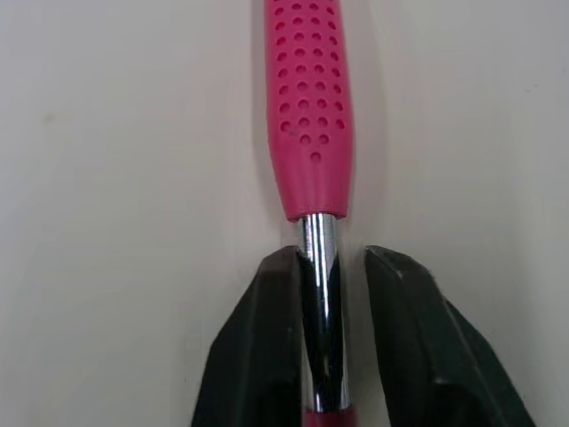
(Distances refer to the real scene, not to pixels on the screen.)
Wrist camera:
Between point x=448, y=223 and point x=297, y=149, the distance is 4 cm.
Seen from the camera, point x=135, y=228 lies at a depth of 11 cm.
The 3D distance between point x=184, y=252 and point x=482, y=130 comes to 9 cm.
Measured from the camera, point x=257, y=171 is 11 cm away.
